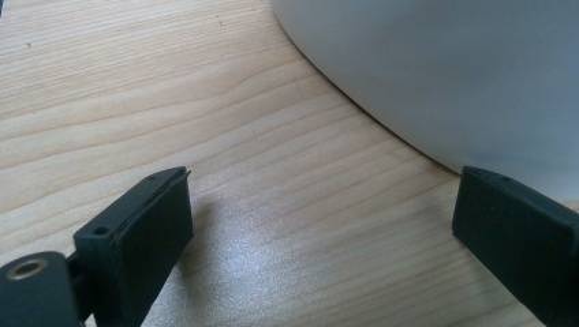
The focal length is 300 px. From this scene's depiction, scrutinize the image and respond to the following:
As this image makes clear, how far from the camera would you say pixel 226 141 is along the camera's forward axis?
4.62 inches

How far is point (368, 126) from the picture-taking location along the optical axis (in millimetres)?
120

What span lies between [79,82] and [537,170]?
183mm

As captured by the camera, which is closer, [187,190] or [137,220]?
[137,220]

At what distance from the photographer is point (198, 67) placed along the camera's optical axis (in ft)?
0.445

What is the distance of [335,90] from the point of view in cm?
12.8

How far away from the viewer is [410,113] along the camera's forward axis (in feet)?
0.350

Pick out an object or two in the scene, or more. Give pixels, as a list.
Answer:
- bin (443, 75)

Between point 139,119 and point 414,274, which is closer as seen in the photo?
point 414,274

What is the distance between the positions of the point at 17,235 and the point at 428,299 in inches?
5.46

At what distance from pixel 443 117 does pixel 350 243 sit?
5.2 cm

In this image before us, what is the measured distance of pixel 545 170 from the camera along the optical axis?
9.4 centimetres

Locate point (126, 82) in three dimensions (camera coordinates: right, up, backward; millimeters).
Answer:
(-73, 37, -132)

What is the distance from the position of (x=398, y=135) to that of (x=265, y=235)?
63mm

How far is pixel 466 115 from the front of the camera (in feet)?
0.307

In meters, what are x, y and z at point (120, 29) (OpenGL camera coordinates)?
(-0.085, 0.068, -0.148)

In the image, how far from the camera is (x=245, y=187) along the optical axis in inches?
4.27

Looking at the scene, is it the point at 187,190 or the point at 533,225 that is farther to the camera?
the point at 187,190
